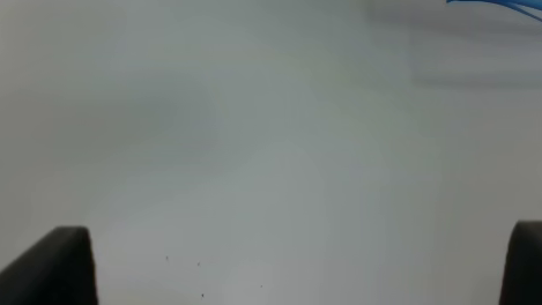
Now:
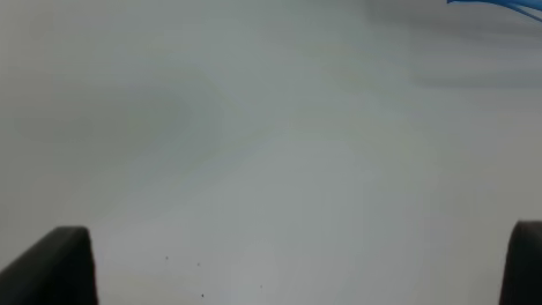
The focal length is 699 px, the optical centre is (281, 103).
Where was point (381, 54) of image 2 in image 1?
[381, 55]
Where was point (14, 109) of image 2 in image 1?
[14, 110]
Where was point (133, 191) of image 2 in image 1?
[132, 191]
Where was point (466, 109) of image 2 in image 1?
[466, 109]
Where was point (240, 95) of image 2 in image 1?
[240, 95]
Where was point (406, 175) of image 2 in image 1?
[405, 175]
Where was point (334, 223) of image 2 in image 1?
[333, 223]
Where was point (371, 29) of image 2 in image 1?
[371, 29]
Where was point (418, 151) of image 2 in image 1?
[418, 152]
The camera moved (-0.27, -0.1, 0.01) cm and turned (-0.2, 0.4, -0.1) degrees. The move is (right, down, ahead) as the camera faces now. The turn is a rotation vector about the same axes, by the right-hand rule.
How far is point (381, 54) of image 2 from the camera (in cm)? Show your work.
Match in image 1: (381, 55)
Lens distortion: small
With the camera's turn undone = (381, 55) rotated by (0.2, -0.4, 0.1) degrees = (376, 53)
Shift in x = 376 - 381 = -5 px, too small to triangulate
Depth by eye ≈ 39.9 cm
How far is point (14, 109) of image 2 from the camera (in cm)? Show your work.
Match in image 1: (14, 110)
Lens distortion: small
With the camera's turn undone = (14, 110) rotated by (0.2, -0.4, 0.1) degrees = (8, 107)
Shift in x = 8 - 14 = -6 px, too small to triangulate
Depth by eye ≈ 37.3 cm
